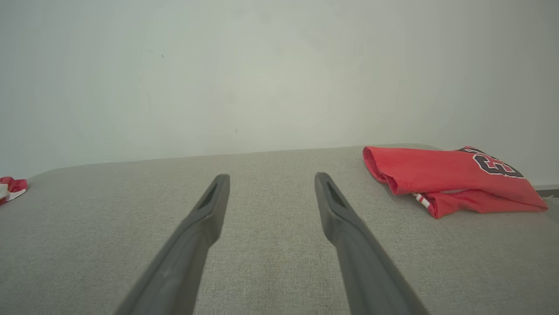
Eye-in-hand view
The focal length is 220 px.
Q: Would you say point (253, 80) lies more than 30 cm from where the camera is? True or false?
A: true
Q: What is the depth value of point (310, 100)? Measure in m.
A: 0.612 m
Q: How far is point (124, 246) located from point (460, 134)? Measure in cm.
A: 82.0 cm
